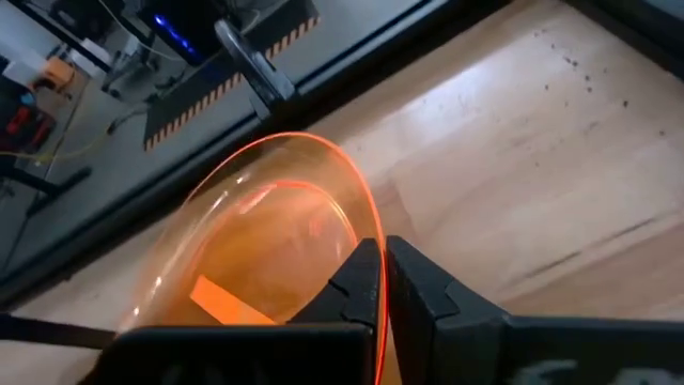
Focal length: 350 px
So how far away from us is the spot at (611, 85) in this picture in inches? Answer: roughly 5.0 inches
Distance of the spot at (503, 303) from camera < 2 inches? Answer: no
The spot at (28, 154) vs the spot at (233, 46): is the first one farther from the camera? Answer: yes
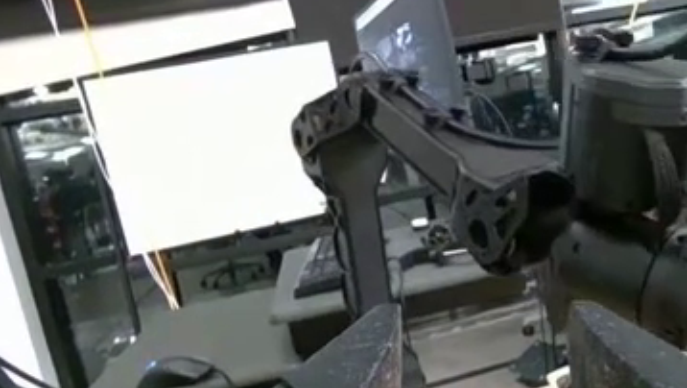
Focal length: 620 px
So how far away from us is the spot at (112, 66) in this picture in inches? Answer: roughly 143.8 inches
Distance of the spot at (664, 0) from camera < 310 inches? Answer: yes
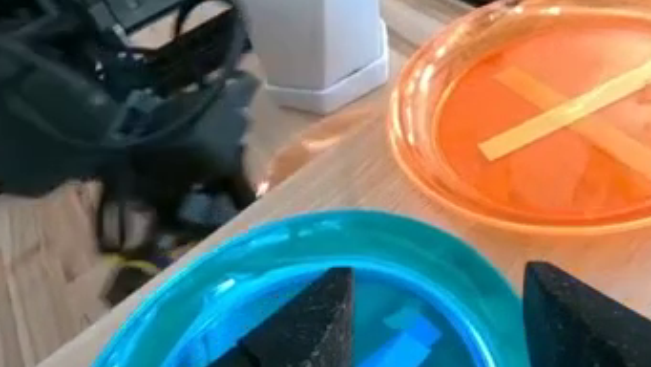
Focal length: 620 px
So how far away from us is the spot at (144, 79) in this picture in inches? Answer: roughly 26.9 inches
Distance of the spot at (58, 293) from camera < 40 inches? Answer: yes
